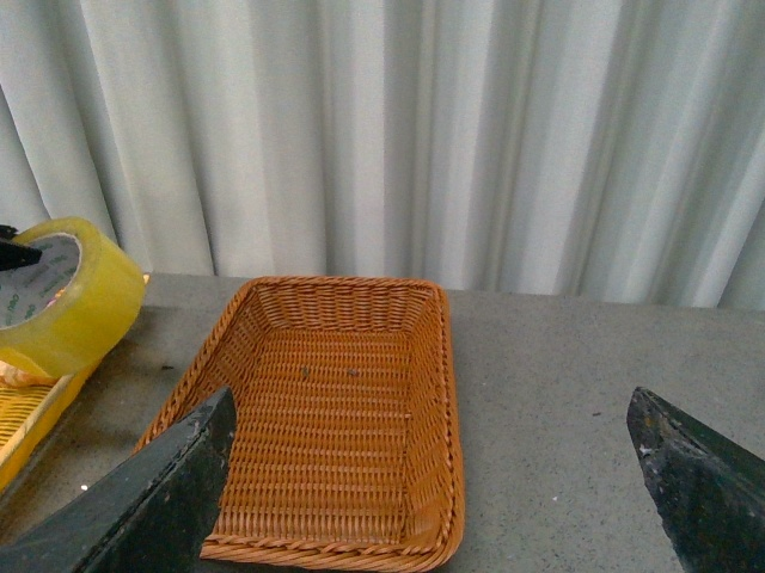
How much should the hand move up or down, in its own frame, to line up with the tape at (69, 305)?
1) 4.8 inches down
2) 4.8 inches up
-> 1)
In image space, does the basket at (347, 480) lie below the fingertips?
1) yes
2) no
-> 1)
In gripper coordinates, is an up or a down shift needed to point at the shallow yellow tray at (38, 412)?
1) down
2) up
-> 1)
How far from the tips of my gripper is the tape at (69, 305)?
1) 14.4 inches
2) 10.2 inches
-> 1)
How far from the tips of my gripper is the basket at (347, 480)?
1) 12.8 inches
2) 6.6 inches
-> 1)
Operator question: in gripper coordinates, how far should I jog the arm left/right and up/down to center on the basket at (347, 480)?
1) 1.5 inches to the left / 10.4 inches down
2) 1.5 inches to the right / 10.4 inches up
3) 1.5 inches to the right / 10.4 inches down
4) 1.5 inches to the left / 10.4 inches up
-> 1)
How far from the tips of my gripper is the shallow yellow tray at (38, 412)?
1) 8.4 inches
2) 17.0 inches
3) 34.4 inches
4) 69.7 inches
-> 2)
